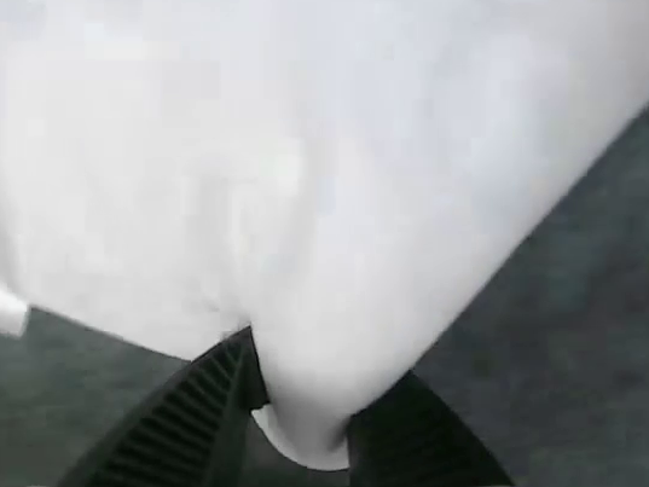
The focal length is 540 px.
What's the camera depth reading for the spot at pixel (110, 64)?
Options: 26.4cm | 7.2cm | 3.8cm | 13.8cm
13.8cm

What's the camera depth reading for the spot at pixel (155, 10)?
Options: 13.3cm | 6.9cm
13.3cm

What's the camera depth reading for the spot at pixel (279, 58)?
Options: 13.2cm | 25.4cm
13.2cm

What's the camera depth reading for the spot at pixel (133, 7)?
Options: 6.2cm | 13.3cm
13.3cm

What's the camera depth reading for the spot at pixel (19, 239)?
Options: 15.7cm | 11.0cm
15.7cm

